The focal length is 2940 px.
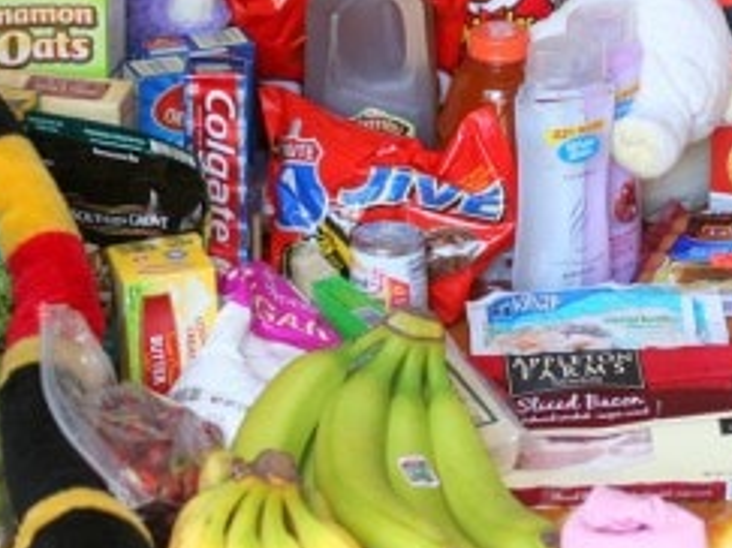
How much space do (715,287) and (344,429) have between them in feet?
1.86

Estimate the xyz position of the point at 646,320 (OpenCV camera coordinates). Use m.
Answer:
(0.26, 0.04, 2.72)

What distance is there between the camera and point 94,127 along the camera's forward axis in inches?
111

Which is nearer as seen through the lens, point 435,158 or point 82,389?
point 82,389

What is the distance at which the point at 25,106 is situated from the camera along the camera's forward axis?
112 inches

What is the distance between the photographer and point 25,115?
9.31 ft

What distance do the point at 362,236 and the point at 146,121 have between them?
283 millimetres

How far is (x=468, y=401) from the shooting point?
255cm

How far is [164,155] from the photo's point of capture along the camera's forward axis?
2.81 metres

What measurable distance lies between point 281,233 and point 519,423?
0.42 metres

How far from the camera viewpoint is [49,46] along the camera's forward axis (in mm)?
2928

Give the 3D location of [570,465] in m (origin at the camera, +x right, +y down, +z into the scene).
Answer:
(0.18, 0.16, 2.52)

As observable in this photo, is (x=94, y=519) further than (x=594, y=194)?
No

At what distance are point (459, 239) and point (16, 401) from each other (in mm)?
660

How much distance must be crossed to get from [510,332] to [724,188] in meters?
0.36

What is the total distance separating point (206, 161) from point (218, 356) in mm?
356

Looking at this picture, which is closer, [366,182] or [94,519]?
[94,519]

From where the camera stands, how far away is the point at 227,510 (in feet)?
7.16

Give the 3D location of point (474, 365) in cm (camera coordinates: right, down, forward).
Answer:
(10, 8, 268)

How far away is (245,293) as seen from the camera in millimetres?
2659

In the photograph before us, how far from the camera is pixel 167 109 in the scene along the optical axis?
9.55 feet
